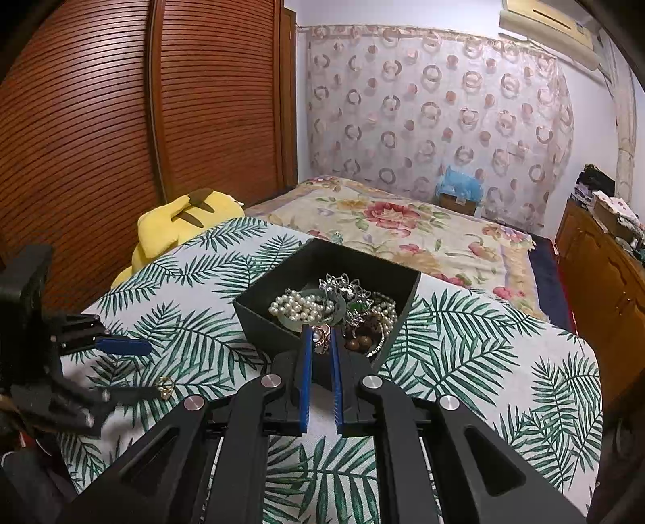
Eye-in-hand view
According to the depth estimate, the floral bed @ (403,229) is 1035 mm from the camera.
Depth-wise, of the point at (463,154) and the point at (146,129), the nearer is the point at (146,129).
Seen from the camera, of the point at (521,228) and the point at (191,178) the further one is the point at (521,228).
